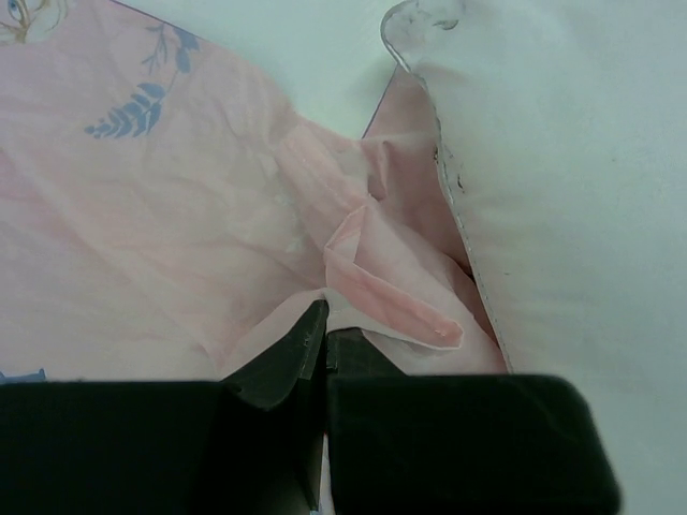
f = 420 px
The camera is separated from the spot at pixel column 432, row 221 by 262 millimeters.
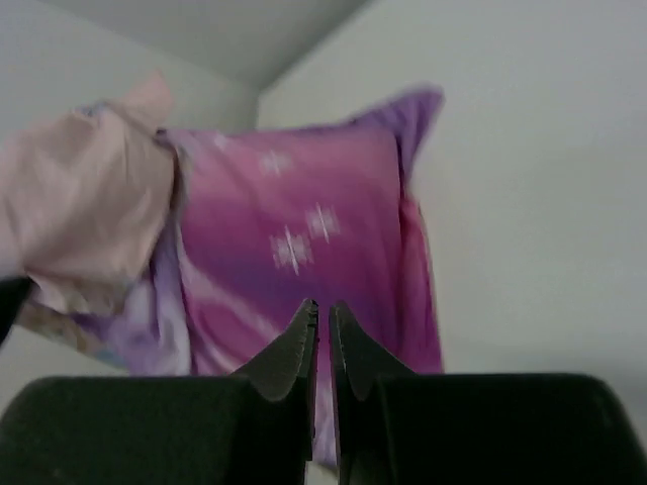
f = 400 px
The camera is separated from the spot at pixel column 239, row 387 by 35 millimeters.
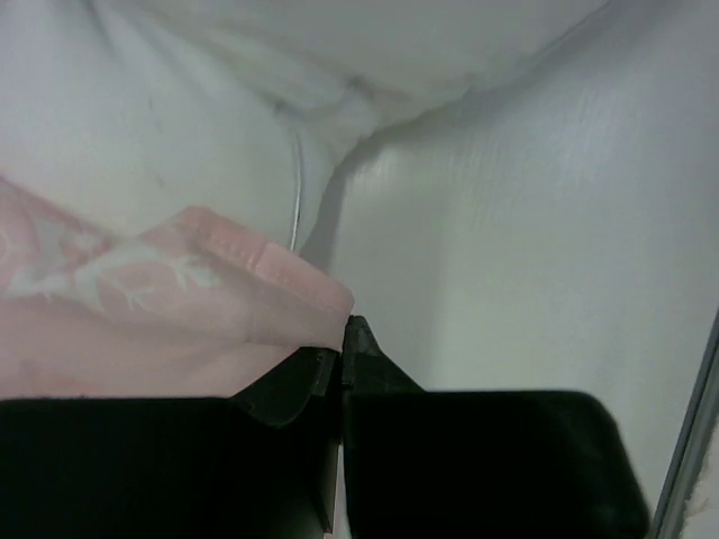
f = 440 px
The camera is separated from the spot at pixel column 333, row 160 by 275 millimeters.
